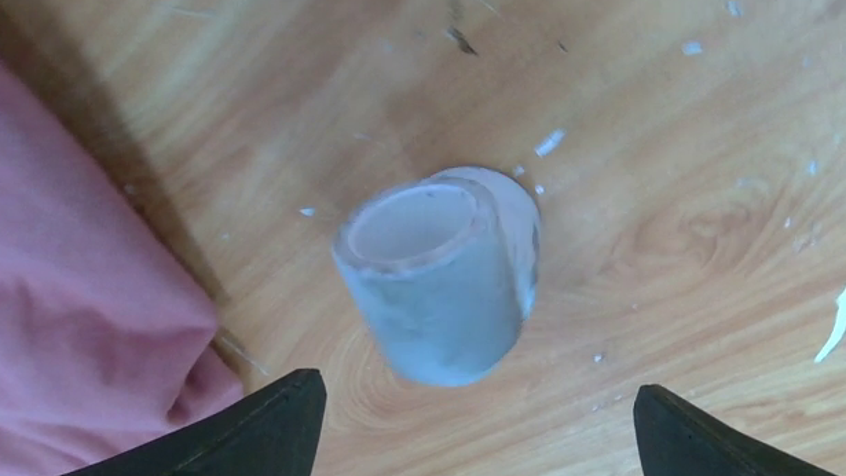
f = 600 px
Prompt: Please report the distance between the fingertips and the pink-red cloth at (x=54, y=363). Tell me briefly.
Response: 124mm away.

